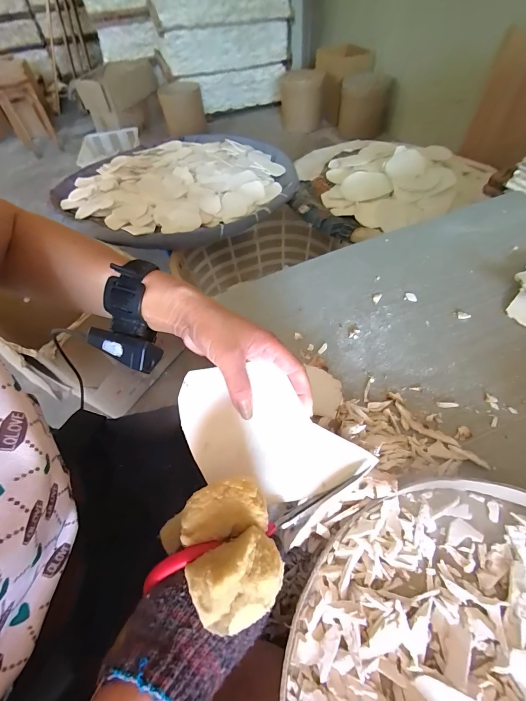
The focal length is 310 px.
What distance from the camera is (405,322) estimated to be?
427 millimetres

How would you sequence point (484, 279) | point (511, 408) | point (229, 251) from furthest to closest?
point (229, 251) > point (484, 279) > point (511, 408)

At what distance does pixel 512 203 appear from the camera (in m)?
0.534

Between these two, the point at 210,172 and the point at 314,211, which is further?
the point at 210,172

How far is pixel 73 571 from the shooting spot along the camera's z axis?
0.874ft

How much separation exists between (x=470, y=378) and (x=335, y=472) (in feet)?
0.732

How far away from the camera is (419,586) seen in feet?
0.847

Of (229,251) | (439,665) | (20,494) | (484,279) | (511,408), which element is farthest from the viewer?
(229,251)

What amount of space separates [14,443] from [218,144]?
1563 millimetres

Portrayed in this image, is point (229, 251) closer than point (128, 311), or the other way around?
point (128, 311)

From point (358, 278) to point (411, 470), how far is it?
0.294 metres

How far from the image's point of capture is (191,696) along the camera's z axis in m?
0.169

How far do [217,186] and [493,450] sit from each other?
3.909 feet

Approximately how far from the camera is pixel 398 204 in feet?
3.059

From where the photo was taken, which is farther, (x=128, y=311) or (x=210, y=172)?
(x=210, y=172)

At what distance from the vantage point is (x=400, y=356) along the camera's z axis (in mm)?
396

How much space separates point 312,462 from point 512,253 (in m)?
0.465

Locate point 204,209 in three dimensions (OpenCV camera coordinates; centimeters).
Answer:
(-19.9, -47.9, 104.0)

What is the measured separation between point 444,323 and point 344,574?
1.068ft

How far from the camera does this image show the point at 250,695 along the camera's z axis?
11.89 inches

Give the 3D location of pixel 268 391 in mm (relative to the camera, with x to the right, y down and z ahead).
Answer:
(6, 39, 292)

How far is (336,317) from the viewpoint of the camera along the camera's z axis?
44.6 centimetres

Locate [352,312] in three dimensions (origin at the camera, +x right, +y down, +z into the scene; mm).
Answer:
(131, -54, 445)
